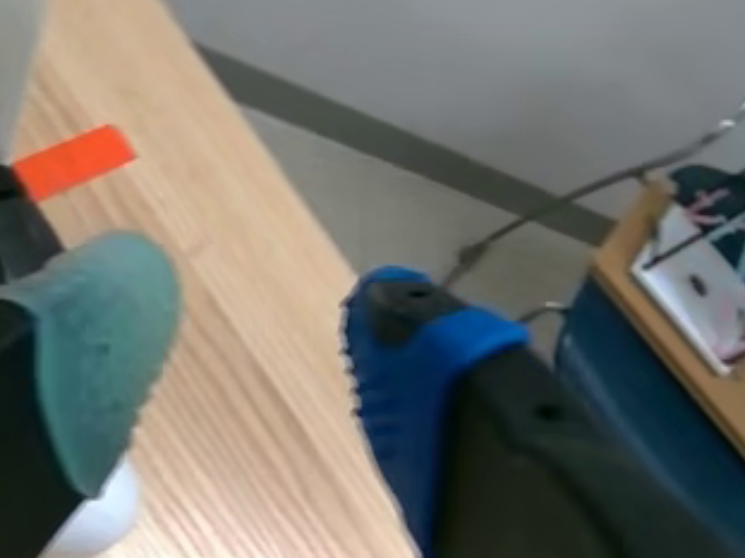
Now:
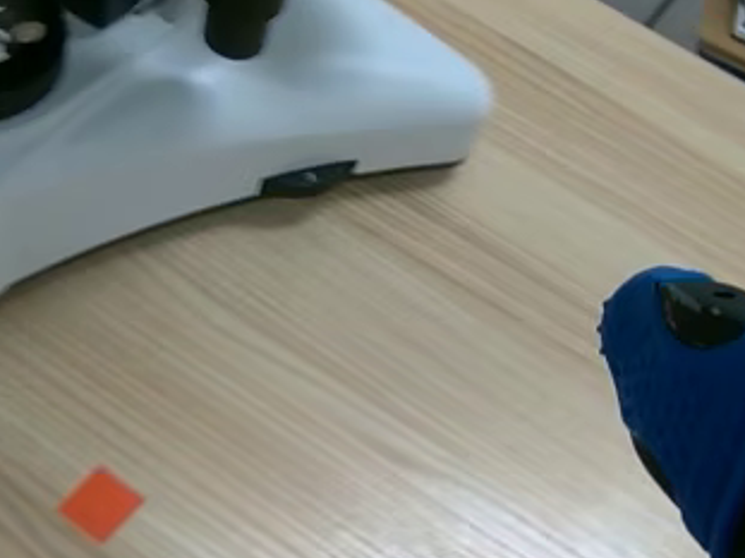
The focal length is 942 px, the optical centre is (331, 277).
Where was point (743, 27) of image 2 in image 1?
[643, 267]
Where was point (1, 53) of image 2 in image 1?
out of view
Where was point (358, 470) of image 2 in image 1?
out of view
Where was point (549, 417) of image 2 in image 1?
out of view
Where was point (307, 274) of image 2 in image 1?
out of view
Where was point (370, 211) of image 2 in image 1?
out of view
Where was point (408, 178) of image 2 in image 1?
hidden
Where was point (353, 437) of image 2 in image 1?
out of view
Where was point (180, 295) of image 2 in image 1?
out of view
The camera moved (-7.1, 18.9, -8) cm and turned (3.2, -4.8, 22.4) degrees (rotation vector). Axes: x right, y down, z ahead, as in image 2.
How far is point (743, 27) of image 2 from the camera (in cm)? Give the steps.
In image 1: (643, 267)
Lens distortion: small
With the camera's turn undone = (643, 267) rotated by (-3.2, 4.8, -22.4) degrees = (712, 182)
Disparity in y = 182 - 27 = 155 px
Pixels from centre = 182 - 277 = -95 px
Depth = (focal length * move down - pixels from centre * move ahead) / disparity = (942 * 18.9 - (-95) * (-8)) / 155 = (17803.8 - 760) / 155 = 17043.8 / 155 = 110.0 cm
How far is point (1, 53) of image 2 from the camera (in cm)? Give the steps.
In image 1: out of view, so can't triangulate
Depth by eye: about 27.7 cm
